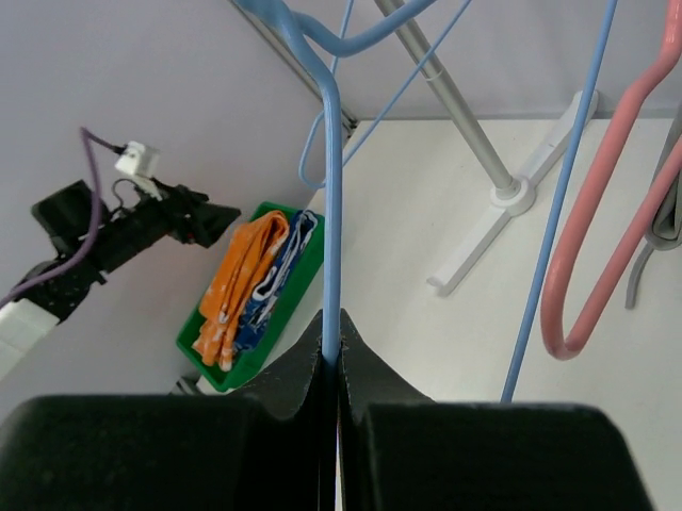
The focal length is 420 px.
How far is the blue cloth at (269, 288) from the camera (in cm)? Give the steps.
Actual size ≈ 27.5 cm
Opposite edges: (240, 350), (307, 211)
Size in pixels = sqrt((307 - 240)^2 + (350 - 211)^2) = 154 px
Depth = focal length * actual size / size in pixels = 420 * 27.5 / 154 = 75.0 cm
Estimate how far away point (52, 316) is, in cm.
49.2
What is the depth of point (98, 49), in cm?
70.2
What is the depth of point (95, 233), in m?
0.510
